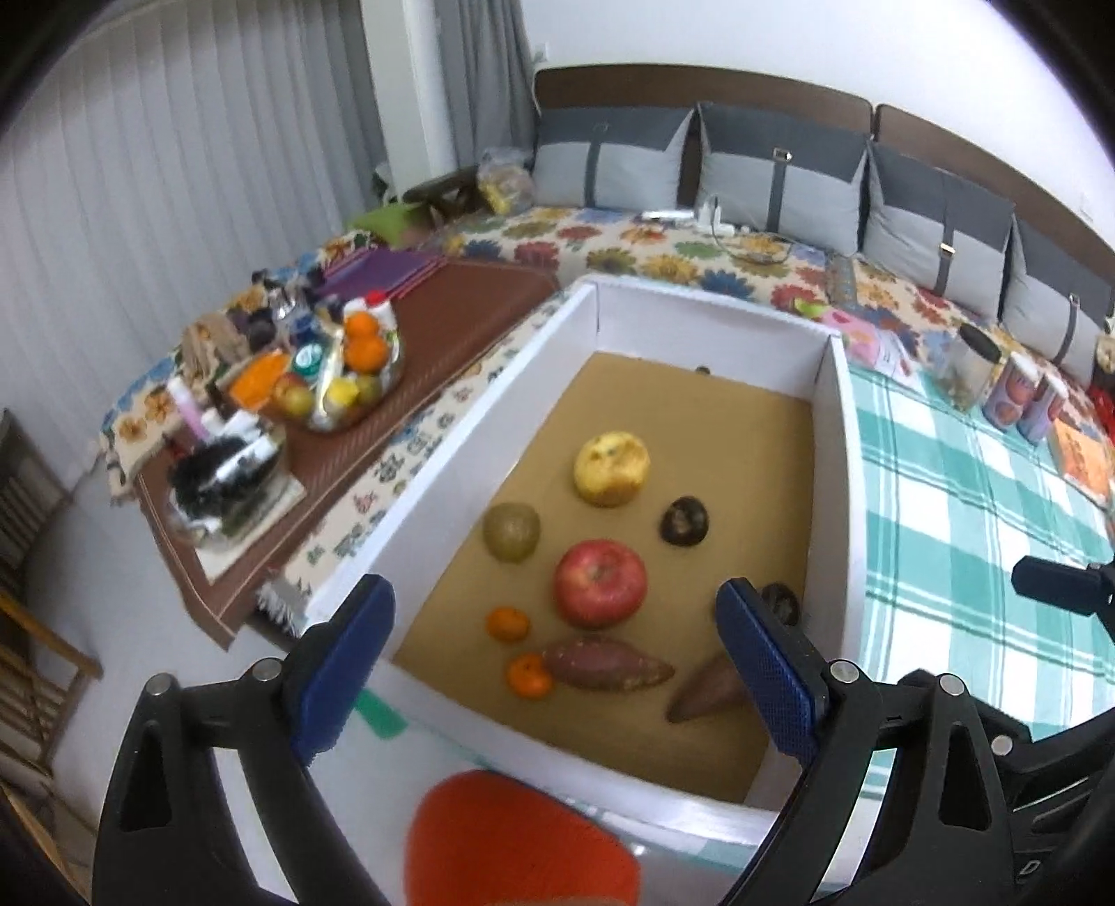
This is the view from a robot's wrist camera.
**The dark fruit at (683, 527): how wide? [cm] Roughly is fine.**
About 4 centimetres.

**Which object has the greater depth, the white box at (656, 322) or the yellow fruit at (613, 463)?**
The white box is further.

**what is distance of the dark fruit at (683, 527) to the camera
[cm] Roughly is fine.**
Roughly 34 centimetres.

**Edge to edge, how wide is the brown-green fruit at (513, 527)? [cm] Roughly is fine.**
5 centimetres or so.

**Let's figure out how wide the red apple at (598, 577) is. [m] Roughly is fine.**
Roughly 0.06 metres.

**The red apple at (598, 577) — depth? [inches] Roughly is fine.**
Maybe 11 inches.

